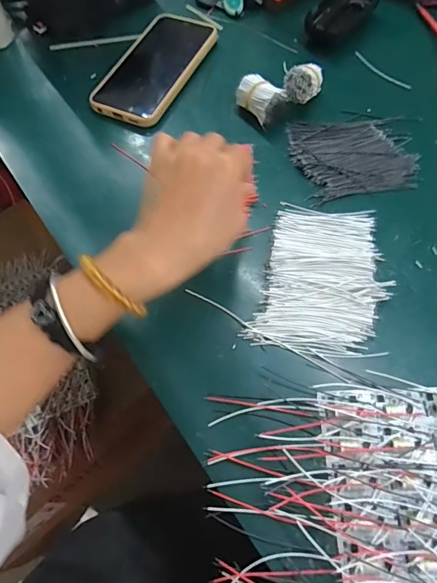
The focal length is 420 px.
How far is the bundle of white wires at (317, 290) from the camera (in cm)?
34.3
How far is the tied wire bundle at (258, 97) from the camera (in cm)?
42.8
